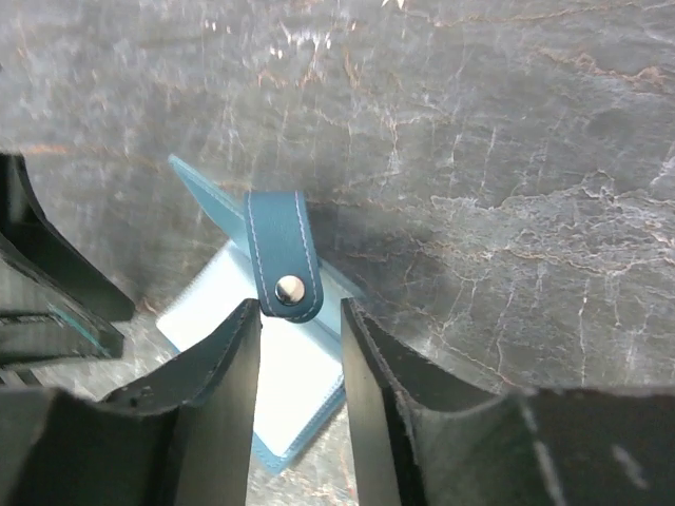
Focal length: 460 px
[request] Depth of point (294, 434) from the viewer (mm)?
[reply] 219 mm
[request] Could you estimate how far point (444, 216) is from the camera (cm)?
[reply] 21.0 cm
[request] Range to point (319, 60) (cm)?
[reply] 24.7 cm
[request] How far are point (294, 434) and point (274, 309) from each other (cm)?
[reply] 9.6 cm
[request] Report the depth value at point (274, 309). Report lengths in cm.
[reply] 15.2 cm
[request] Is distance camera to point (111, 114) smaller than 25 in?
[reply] Yes
